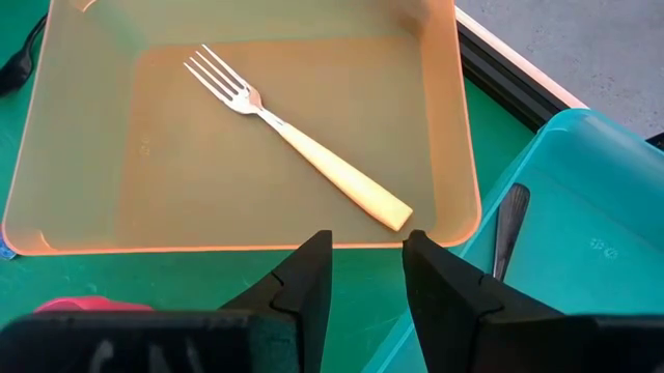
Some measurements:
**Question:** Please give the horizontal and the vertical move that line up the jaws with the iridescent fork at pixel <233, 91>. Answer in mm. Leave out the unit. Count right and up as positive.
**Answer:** -93, 34

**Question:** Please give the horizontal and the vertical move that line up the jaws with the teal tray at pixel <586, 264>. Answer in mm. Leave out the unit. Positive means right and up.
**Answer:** 155, -70

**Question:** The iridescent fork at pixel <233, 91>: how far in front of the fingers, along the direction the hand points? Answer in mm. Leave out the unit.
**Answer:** 182

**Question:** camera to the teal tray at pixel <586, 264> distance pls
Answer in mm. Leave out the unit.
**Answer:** 221

